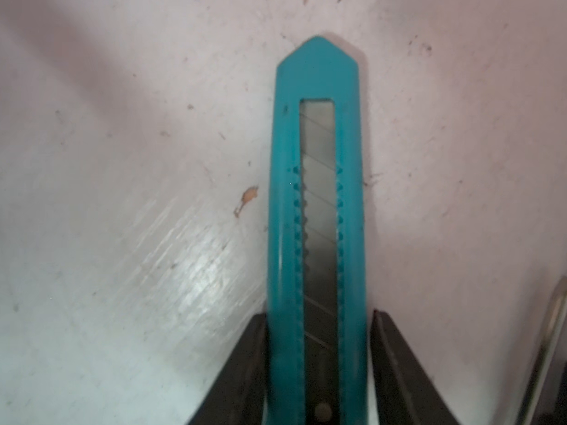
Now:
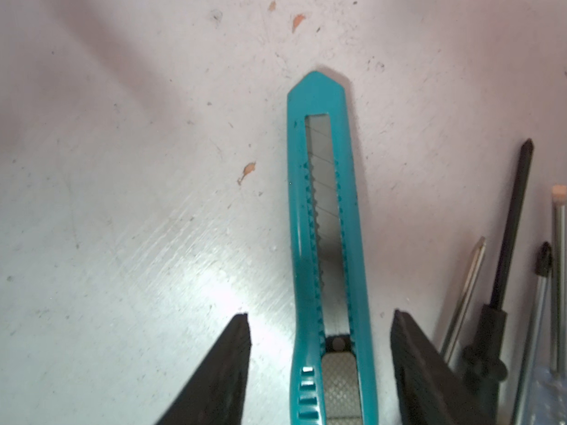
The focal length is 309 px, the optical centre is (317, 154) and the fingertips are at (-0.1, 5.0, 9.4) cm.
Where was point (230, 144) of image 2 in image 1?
[222, 162]
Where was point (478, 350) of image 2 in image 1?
out of view
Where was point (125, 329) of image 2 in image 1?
[90, 414]
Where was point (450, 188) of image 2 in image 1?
[520, 211]
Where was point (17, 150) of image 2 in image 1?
out of view
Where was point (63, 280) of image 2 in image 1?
out of view
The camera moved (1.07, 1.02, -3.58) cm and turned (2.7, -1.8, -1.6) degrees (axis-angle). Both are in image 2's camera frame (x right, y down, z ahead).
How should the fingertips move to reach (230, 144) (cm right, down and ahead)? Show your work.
In image 1: (222, 162)
Lens distortion: small
With the camera's turn undone = (222, 162) rotated by (-2.7, 1.8, 1.6) degrees = (232, 174)
Parallax in y = 174 − 144 = 30 px
Pixels from centre = 174 − 154 = 20 px
Depth = (focal length × move down − pixels from centre × move ahead) / parallax = (309 × 1.02 − 20 × (-3.58)) / 30 = (315.18 − (-71.6)) / 30 = 386.78 / 30 = 12.9 cm
Right of the camera = (x − centre x) × depth / focal length = (230 − 317) × 12.9 / 309 = -3.6 cm
Down from the camera = (y − centre y) × depth / focal length = (144 − 154) × 12.9 / 309 = -0.4 cm
From the fingertips = (right, down, depth) − fingertips = (-3.6, -0.4, 12.9) − (-0.1, 5.0, 9.4) = (-3.5, -5.4, 3.5) cm
Would the fingertips close on that exact spot? no
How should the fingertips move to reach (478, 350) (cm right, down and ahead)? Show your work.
In image 1: out of view, so can't triangulate
Depth by eye ≈ 12.0 cm
Right of the camera ≈ 6.3 cm
Down from the camera ≈ 7.2 cm
From the fingertips = (right, down, depth) − fingertips = (6.3, 7.2, 12.0) − (-0.1, 5.0, 9.4) = (6.4, 2.2, 2.6) cm
Would the fingertips close on that exact spot? no
